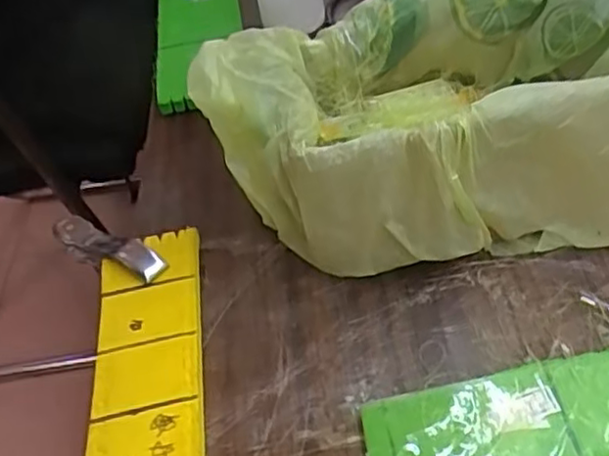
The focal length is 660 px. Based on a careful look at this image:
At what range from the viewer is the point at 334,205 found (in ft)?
1.215

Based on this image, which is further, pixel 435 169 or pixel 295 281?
pixel 295 281

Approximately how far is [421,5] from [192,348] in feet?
0.884

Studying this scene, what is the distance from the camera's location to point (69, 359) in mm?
1286

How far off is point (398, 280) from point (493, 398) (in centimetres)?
10.5

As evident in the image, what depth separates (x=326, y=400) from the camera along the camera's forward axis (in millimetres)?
361

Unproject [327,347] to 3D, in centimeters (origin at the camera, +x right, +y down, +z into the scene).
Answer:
(1.4, 6.9, 38.4)

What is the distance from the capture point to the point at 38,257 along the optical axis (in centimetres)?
159.7

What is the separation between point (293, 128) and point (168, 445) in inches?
7.13

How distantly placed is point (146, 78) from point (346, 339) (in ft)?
2.075

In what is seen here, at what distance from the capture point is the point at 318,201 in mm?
371

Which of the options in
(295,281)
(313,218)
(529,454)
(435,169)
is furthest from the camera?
(295,281)

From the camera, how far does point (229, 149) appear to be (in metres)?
0.421

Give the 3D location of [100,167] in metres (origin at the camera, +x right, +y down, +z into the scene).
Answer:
(-0.314, -0.094, 1.048)

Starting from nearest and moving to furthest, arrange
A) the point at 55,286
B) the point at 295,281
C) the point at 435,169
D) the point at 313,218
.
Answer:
1. the point at 435,169
2. the point at 313,218
3. the point at 295,281
4. the point at 55,286

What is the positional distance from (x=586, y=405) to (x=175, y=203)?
317 mm

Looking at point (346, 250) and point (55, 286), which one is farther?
point (55, 286)

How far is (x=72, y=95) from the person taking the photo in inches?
40.38

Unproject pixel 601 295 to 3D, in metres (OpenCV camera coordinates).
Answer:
(0.179, 0.041, 0.382)

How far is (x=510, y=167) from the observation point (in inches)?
14.49

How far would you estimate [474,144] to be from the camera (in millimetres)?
358

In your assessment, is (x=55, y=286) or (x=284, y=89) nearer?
(x=284, y=89)

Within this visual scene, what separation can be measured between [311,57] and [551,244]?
0.200m
